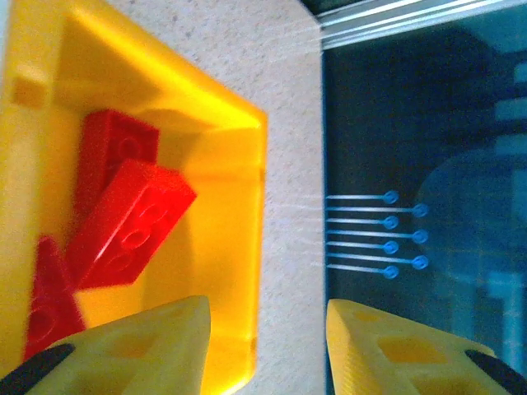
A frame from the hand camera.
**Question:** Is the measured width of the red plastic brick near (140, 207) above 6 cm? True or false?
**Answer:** false

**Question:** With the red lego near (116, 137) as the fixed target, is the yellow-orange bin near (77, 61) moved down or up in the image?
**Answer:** down

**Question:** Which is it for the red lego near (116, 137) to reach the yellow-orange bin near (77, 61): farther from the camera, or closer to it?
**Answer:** closer

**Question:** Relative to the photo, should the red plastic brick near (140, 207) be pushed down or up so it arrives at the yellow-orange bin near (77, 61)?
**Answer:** up

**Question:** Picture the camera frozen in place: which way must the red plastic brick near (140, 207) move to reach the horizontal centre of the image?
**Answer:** right

